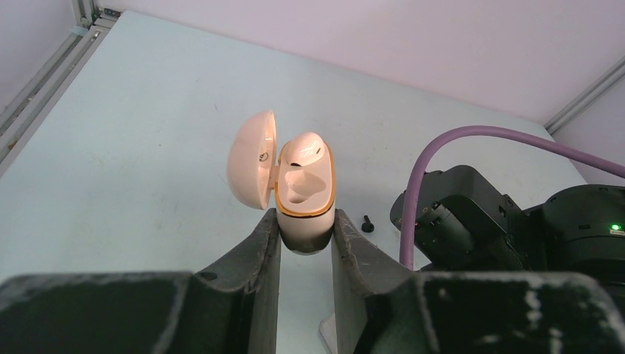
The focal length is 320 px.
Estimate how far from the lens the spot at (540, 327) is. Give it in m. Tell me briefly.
From the viewpoint of this photo, the spot at (540, 327) is 0.031 m away.
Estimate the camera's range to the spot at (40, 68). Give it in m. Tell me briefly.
The camera sees the spot at (40, 68) at a depth of 0.511 m.
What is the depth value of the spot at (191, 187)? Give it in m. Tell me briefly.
The camera sees the spot at (191, 187) at a depth of 0.420 m.
